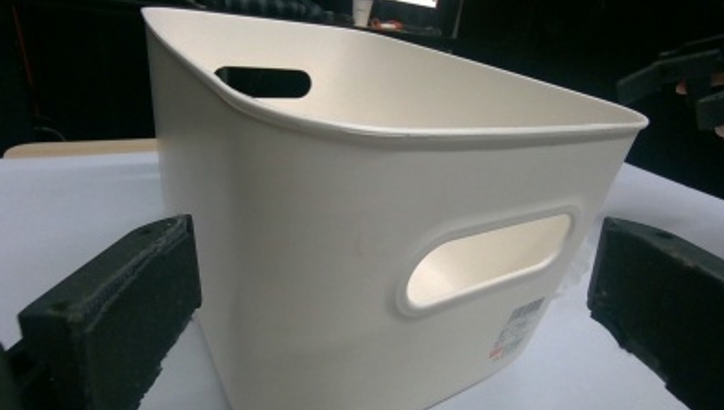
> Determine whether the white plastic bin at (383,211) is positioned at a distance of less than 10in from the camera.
Yes
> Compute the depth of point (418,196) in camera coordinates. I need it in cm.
About 11.8cm
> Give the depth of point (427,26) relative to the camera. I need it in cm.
About 167.5cm
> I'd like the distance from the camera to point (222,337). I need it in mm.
About 170mm
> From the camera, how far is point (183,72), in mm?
About 150mm
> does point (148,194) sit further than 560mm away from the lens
No
